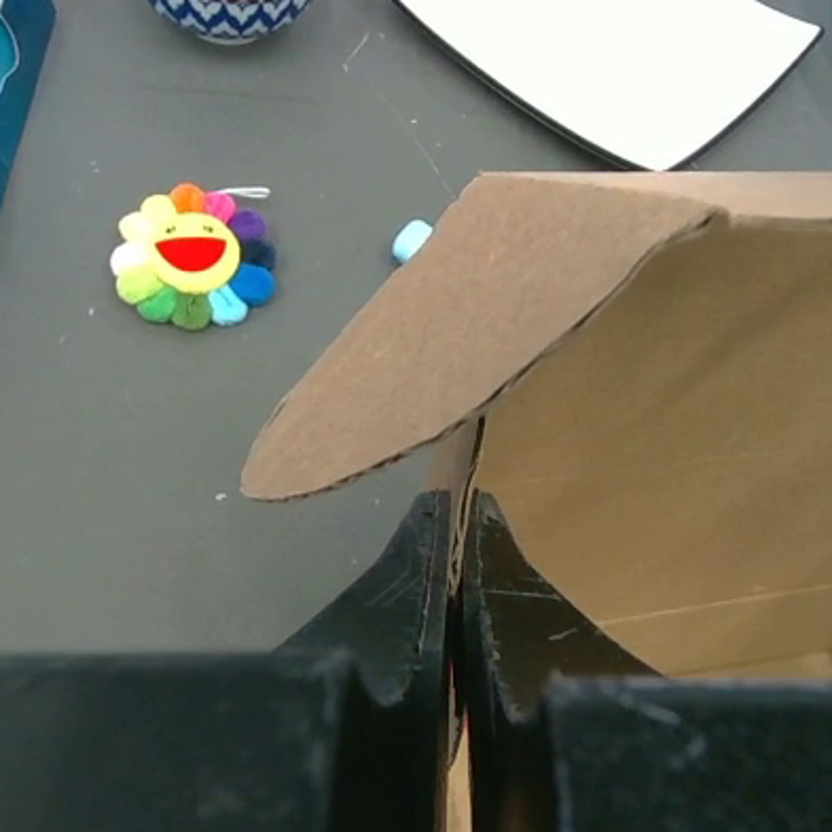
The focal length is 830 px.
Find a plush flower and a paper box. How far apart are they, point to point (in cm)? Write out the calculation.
Plush flower: at (191, 263), depth ≈ 36.5 cm
Paper box: at (769, 411), depth ≈ 19.4 cm
Offset across the image ≈ 20.1 cm
Depth offset = 36.5 − 19.4 = 17.1 cm
Straight-line distance = √(offset across the image² + depth offset²) = √(20.1² + 17.1²) = 26.4 cm
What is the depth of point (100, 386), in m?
0.346
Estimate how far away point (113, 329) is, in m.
0.360
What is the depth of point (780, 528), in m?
0.246
